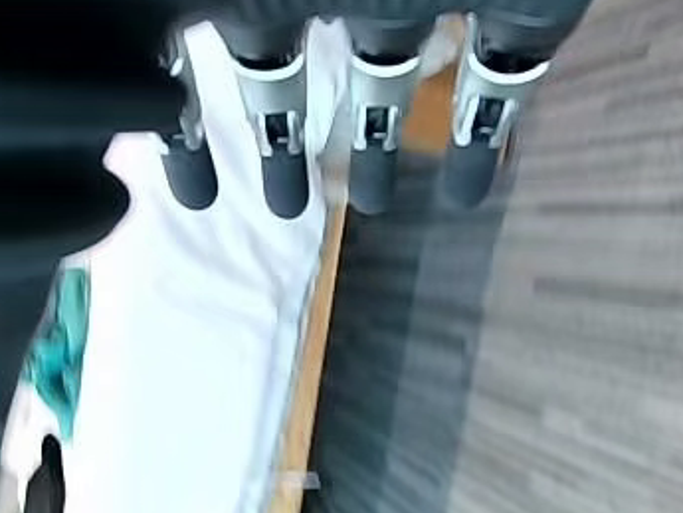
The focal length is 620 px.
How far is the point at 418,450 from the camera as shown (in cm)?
108.1

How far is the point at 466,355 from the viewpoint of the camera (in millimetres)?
1014

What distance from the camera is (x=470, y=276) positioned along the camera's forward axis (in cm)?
103.0

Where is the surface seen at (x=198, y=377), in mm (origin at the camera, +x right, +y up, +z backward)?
(-189, -160, -806)

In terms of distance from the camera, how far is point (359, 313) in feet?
4.257

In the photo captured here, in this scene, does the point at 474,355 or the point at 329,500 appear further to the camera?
the point at 329,500

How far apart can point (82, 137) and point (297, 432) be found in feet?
2.884

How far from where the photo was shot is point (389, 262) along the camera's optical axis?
1227 mm

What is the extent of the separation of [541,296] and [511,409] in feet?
0.561

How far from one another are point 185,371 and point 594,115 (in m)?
0.641

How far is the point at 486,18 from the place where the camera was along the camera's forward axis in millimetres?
92

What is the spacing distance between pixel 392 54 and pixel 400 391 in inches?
41.70

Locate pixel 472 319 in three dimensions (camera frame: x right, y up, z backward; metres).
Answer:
(0.209, -0.103, -1.011)

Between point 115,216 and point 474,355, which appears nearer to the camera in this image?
point 115,216

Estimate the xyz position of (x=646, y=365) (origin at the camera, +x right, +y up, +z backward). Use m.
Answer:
(0.361, -0.131, -0.758)

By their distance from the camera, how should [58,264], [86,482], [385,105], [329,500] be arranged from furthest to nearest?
[329,500] → [86,482] → [385,105] → [58,264]

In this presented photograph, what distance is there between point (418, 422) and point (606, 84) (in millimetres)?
602

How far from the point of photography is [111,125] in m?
0.068

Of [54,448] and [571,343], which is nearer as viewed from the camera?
[571,343]

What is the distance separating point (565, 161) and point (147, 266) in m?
0.586

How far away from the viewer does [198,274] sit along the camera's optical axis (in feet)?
2.604

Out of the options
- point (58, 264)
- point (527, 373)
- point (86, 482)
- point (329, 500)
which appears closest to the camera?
point (58, 264)

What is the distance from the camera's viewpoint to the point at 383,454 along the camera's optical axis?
3.826ft
